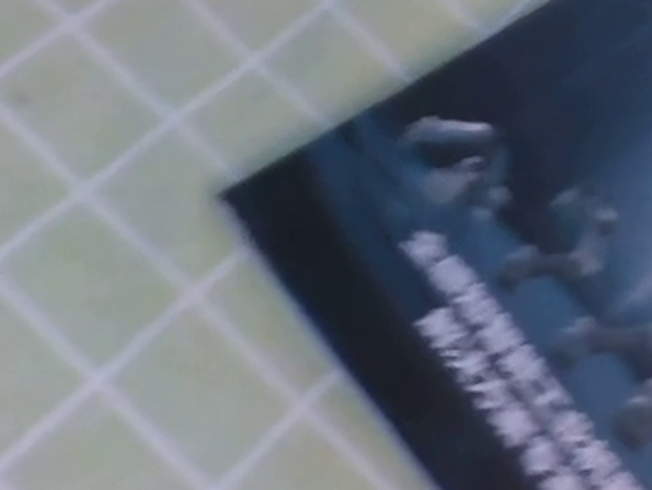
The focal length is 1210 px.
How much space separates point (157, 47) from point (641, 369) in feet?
0.62

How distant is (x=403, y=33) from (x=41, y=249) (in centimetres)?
16.0

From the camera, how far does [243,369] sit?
1.170 ft

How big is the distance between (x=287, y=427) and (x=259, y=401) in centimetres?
1.1

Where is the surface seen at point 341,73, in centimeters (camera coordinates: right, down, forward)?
(0.5, -5.9, 42.0)

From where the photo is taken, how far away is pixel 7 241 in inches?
13.77

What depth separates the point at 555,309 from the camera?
0.40 metres

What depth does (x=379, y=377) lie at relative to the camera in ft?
1.21

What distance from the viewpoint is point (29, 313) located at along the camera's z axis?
0.34m

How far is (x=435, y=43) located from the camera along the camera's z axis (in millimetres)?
441

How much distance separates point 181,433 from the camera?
0.34 meters

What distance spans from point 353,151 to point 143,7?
0.09 m

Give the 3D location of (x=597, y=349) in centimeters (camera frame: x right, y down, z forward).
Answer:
(8.8, 3.4, 40.0)

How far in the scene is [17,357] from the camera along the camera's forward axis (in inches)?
13.17

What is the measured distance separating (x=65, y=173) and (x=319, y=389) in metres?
0.10

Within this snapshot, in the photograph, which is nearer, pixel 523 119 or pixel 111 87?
pixel 111 87

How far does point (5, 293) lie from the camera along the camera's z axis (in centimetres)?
34.2

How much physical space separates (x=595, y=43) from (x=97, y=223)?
208 mm

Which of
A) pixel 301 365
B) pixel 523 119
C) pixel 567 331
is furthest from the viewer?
pixel 523 119

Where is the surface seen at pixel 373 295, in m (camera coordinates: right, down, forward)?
(0.015, 0.016, 0.381)

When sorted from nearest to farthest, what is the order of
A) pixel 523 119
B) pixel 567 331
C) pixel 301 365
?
pixel 301 365
pixel 567 331
pixel 523 119

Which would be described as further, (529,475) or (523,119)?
(523,119)

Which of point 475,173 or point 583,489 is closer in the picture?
point 583,489
